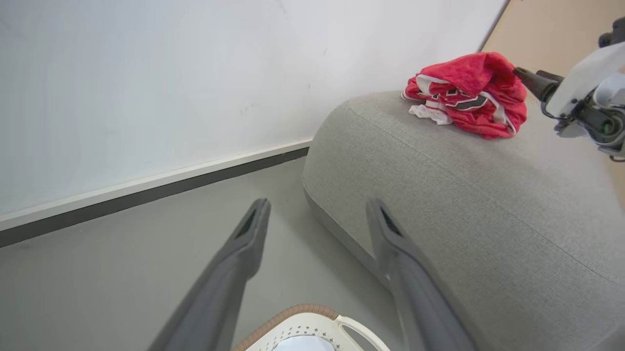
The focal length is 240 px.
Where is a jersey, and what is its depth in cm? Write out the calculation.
Position in the image: (468, 92)
Opposite edges: (463, 55), (463, 129)
Size in pixels = 129 - 55 = 74 px
Actual size ≈ 11.8 cm
Distance from the camera = focal length * actual size / size in pixels = 240 * 11.8 / 74 = 38.3 cm
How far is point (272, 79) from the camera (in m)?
0.600
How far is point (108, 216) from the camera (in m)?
0.519
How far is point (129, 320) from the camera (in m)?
0.389
